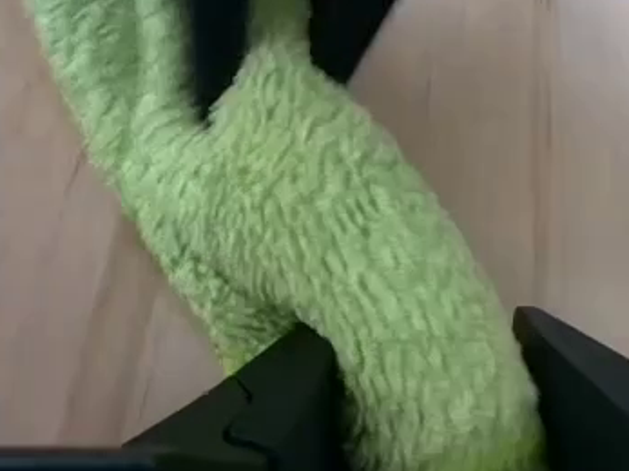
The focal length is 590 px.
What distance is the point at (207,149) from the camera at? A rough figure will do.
The point at (207,149) appears at a camera distance of 10 centimeters.
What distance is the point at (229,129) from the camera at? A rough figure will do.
The point at (229,129) appears at a camera distance of 10 centimeters.
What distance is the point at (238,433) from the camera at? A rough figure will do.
The point at (238,433) appears at a camera distance of 6 centimeters.
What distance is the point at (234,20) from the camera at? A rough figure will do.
The point at (234,20) appears at a camera distance of 10 centimeters.
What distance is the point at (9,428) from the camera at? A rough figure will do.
The point at (9,428) appears at a camera distance of 10 centimeters.
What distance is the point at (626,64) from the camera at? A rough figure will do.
The point at (626,64) appears at a camera distance of 15 centimeters.
